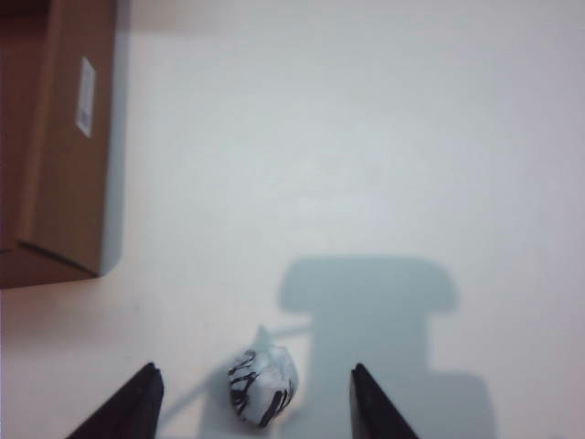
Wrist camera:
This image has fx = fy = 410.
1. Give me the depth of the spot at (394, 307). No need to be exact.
The depth is 0.21 meters.
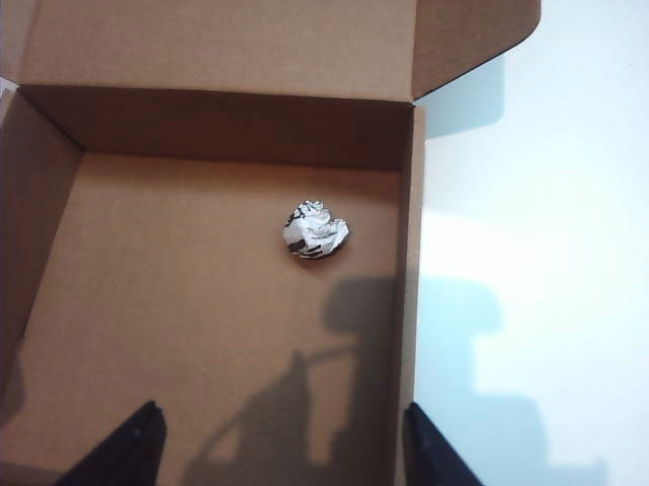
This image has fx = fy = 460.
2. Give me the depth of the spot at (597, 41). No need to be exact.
The depth is 0.28 meters.
